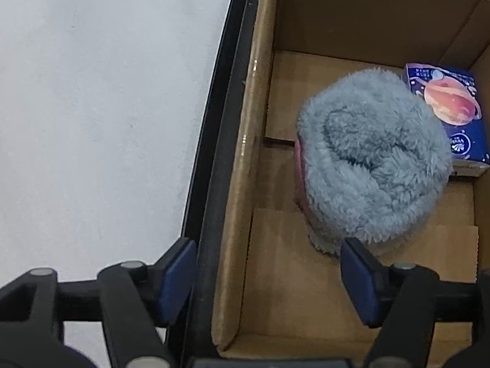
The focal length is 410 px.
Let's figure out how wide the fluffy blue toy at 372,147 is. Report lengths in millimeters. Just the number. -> 73
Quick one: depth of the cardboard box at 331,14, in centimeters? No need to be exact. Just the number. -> 24
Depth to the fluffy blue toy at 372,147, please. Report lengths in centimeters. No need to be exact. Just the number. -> 19
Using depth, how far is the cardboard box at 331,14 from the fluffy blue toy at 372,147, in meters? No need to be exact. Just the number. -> 0.10
